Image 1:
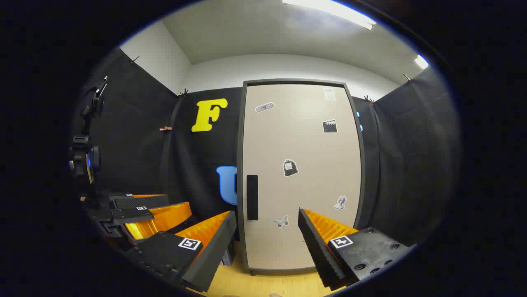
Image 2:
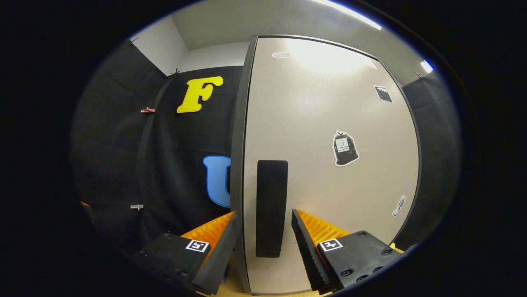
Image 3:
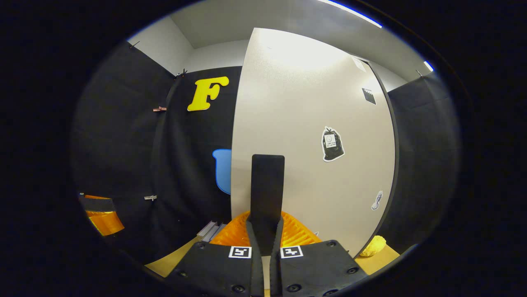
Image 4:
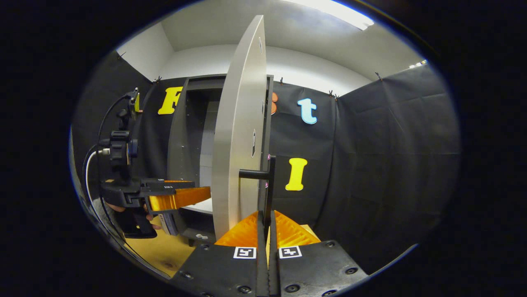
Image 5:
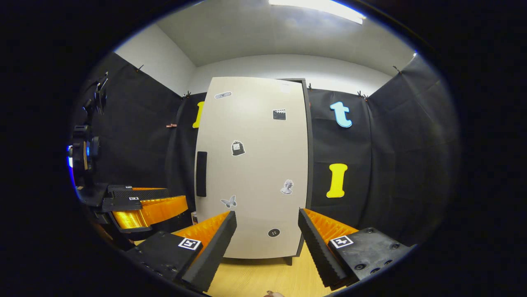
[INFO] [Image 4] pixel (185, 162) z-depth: 520 millimeters
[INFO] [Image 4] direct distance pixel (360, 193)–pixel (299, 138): 672 millimeters
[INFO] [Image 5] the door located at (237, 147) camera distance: 390 millimeters
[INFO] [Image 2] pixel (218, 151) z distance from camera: 644 millimeters
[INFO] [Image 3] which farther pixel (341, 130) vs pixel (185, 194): pixel (185, 194)
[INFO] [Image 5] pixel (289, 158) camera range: 371 millimeters
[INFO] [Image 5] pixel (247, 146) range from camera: 389 millimeters
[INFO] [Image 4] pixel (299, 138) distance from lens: 1008 millimeters
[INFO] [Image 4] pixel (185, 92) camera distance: 447 millimeters
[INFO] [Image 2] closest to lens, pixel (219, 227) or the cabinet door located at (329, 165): pixel (219, 227)
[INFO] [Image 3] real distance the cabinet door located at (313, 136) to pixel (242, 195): 128 millimeters
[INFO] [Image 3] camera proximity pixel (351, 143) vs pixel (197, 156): pixel (351, 143)
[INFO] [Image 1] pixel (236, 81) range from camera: 1235 millimeters
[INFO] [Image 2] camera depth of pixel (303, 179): 150 millimeters
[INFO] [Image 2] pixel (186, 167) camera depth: 610 millimeters
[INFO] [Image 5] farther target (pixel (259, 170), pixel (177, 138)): pixel (177, 138)
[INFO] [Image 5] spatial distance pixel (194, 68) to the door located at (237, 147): 2056 millimeters
